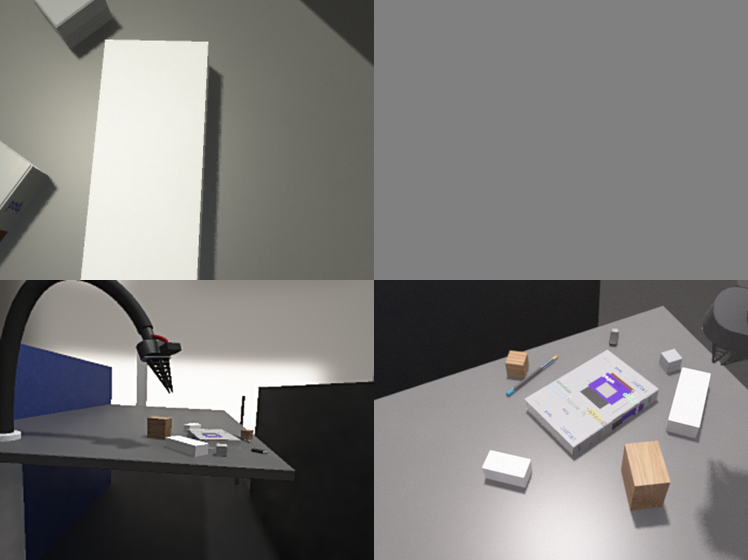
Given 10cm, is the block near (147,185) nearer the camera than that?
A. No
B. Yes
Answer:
A. No
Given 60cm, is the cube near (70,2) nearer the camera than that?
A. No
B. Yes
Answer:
B. Yes
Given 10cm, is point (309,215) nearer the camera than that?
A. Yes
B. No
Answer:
B. No
